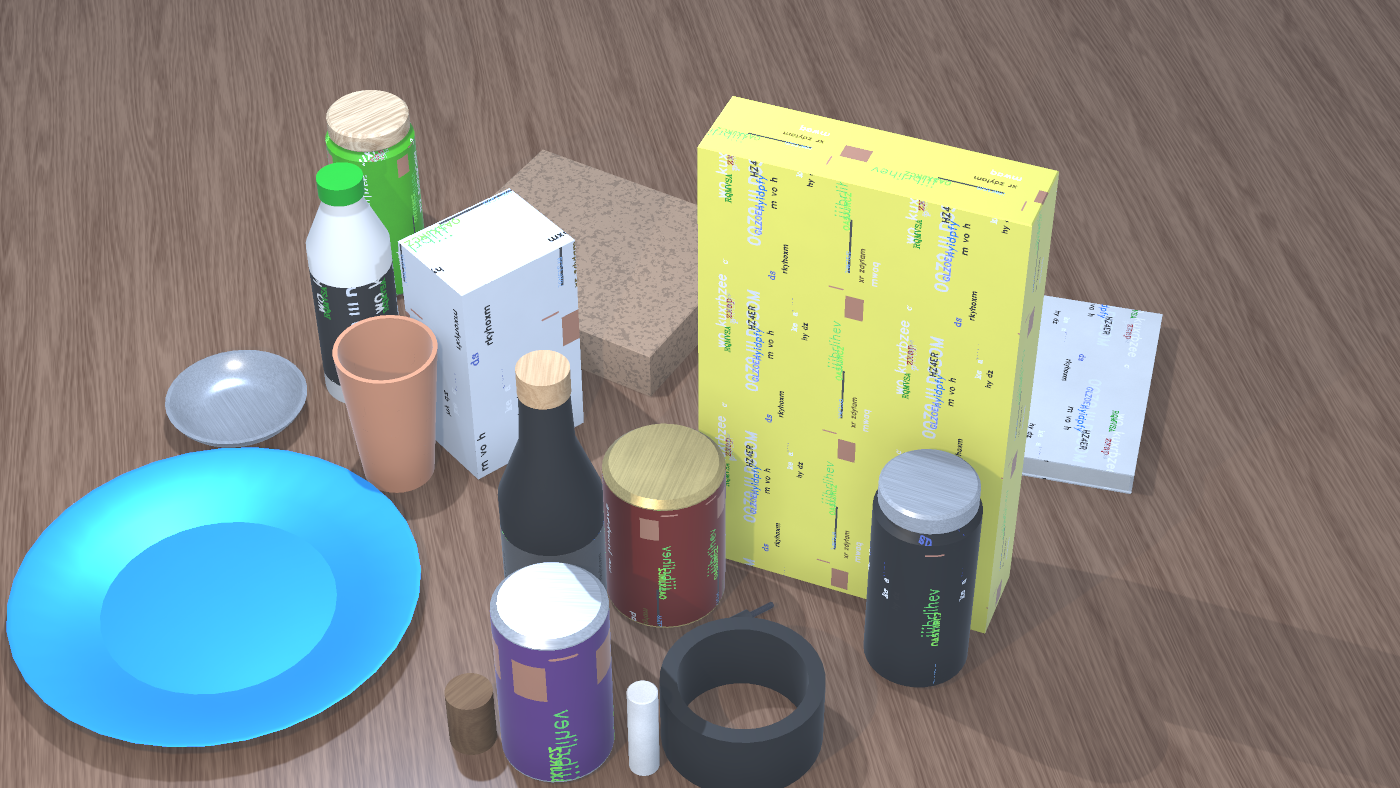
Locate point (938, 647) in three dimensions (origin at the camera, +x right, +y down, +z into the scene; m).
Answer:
(0.140, 0.149, 1.389)

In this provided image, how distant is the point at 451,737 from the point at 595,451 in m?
0.263

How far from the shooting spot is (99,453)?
1572 mm

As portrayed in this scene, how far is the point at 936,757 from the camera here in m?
1.379

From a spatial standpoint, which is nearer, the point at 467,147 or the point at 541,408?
the point at 541,408

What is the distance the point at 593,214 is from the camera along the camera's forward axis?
5.590 feet

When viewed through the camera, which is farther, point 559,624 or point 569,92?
point 569,92

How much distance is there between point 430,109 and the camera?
1866mm

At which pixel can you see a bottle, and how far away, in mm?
(347,262), 1525 mm

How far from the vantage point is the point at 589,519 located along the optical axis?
1.336 m

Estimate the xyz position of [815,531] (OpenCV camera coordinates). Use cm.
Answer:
(7.1, 8.4, 145.0)

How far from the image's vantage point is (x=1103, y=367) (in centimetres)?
160.9

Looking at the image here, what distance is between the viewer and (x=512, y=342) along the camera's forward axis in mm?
1501

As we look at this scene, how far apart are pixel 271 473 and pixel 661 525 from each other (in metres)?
0.296

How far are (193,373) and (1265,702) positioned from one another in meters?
0.737

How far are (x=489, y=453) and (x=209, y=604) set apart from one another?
206mm

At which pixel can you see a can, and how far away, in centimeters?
(553, 670), 129.6 centimeters

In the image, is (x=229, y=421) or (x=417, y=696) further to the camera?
(x=229, y=421)

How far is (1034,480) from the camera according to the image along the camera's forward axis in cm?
155.1
